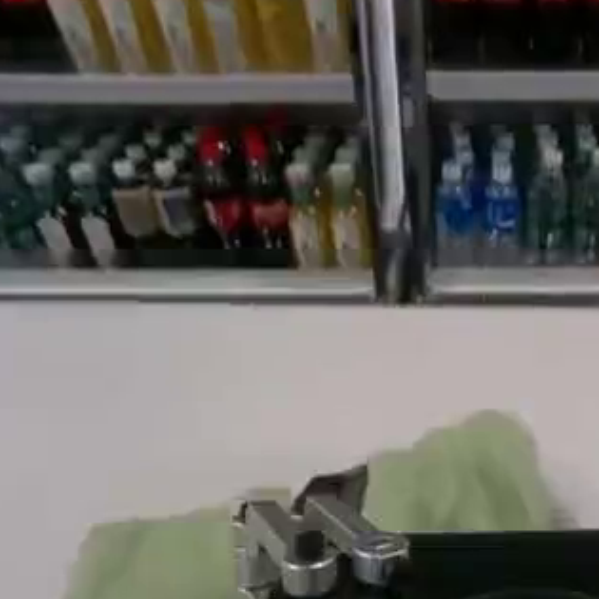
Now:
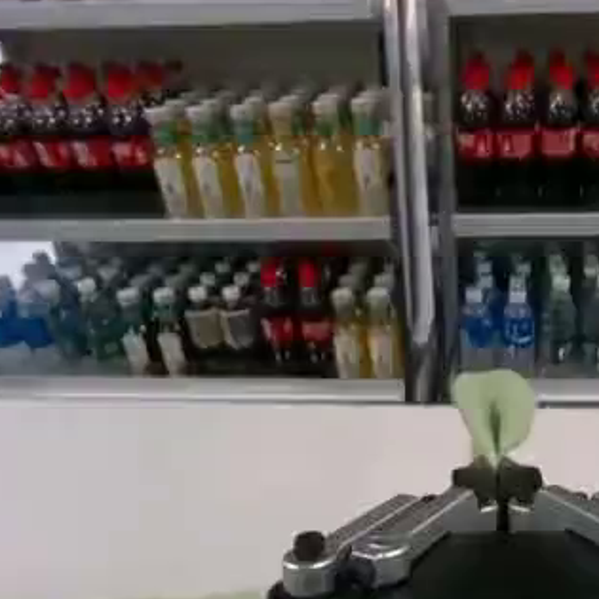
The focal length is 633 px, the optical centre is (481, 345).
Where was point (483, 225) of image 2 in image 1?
[463, 86]
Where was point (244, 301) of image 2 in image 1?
[181, 179]
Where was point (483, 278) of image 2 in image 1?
[462, 152]
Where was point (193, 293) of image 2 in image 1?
[118, 169]
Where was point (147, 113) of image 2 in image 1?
out of view
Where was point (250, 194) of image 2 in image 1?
[176, 42]
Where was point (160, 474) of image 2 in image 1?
[38, 412]
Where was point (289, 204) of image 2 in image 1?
[227, 55]
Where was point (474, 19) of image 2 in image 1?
out of view
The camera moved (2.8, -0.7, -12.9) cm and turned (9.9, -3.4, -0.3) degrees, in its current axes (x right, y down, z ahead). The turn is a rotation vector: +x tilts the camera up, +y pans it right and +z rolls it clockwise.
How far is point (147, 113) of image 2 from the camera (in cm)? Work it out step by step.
Same point in image 1: out of view, so can't triangulate
Depth ≈ 108.2 cm
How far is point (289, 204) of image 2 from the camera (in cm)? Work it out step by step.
Same point in image 1: (227, 55)
Lens distortion: small
Corrected for the turn = (227, 55) rotated by (-9.9, 3.4, 0.3) degrees = (284, 182)
Shift in y = 182 - 204 = -22 px
Pixels from centre = 182 - 345 = -163 px
Depth = (focal length * move down - pixels from centre * move ahead) / shift = (633 * (-0.7) - (-163) * (-12.9)) / (-22) = (-443.1 - 2102.7) / (-22) = -2545.8 / (-22) = 115.7 cm
